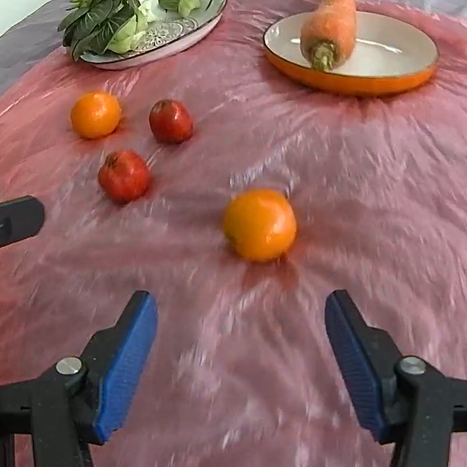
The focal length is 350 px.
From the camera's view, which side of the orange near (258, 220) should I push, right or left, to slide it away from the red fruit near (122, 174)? left
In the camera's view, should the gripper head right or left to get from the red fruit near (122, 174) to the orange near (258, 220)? right
